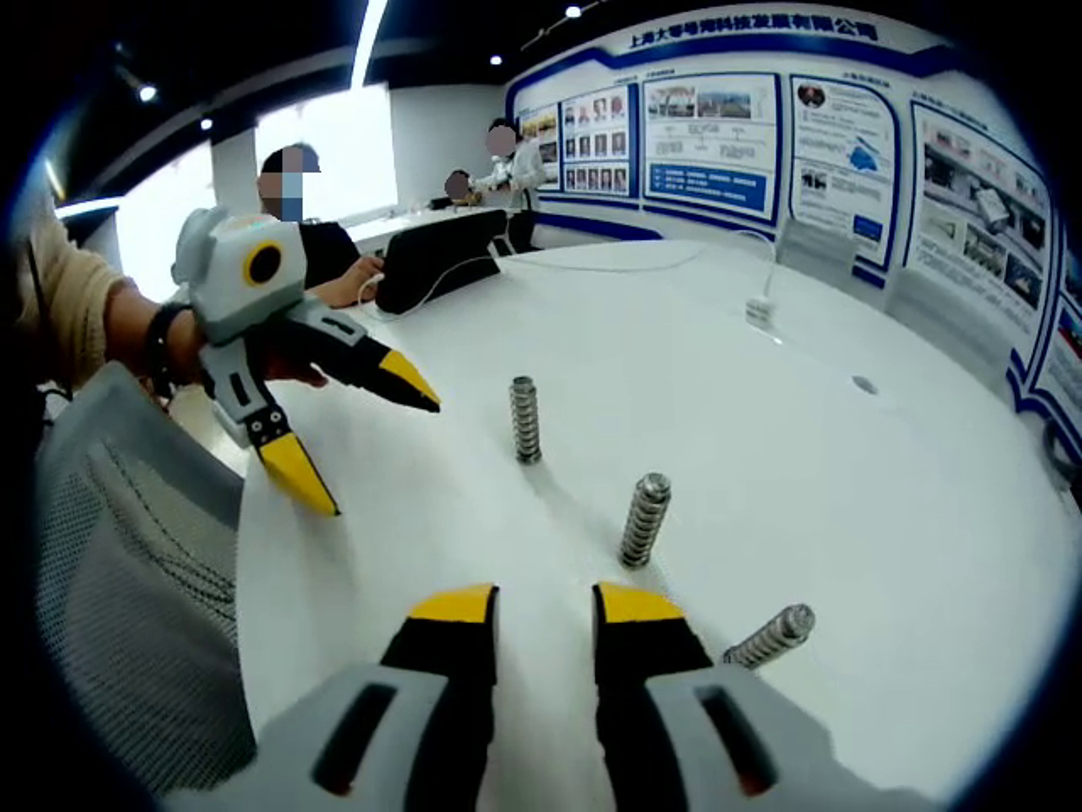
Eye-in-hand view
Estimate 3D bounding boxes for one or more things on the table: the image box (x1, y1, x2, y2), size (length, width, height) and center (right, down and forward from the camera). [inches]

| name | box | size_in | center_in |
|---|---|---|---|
| silver metal spring | [619, 472, 671, 568] | [0.6, 0.4, 2.3] | [1.8, 2.1, 5.8] |

